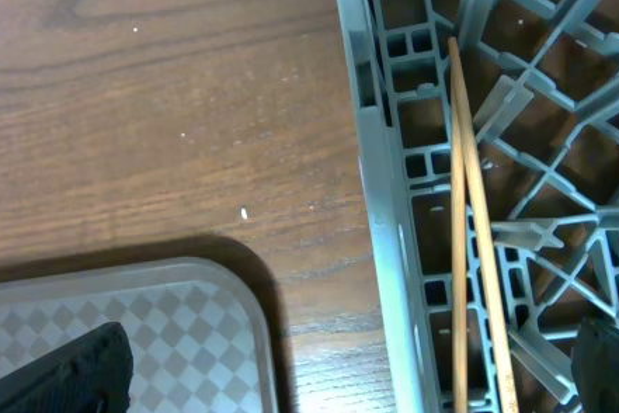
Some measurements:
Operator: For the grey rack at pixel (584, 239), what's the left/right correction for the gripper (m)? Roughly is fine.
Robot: Right by 0.12 m
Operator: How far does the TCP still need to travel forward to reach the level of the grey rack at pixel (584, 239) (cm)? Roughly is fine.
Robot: Around 13 cm
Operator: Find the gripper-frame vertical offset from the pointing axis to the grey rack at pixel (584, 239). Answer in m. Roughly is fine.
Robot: Down by 0.04 m
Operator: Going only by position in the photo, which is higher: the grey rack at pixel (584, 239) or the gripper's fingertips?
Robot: The grey rack at pixel (584, 239)
